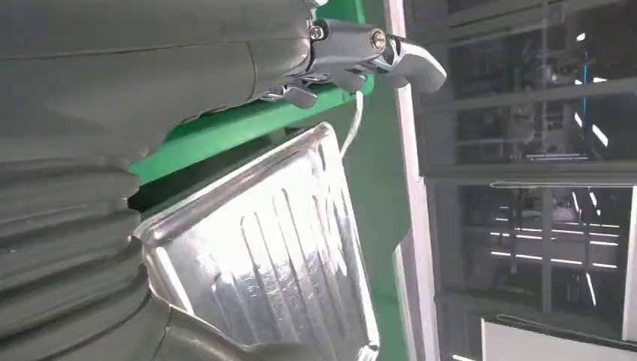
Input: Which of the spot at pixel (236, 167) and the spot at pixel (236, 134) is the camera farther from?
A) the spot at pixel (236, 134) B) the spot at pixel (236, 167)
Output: B
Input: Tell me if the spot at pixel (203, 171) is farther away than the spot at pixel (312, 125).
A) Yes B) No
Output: B
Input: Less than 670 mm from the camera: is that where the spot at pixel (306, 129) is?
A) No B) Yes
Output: B
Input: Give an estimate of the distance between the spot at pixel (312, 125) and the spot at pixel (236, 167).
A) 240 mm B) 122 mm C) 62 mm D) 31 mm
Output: B
